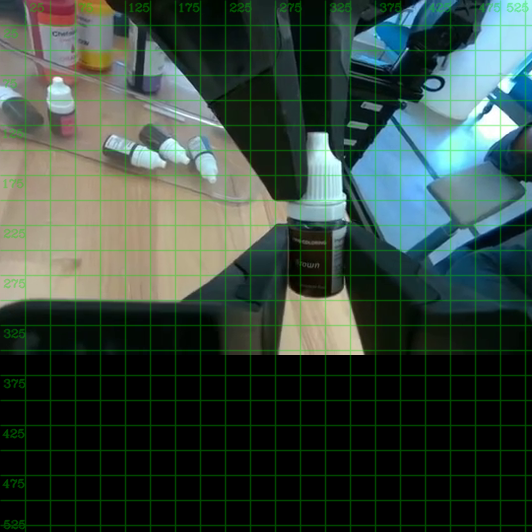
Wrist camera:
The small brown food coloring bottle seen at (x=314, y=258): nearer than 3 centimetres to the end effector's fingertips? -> yes
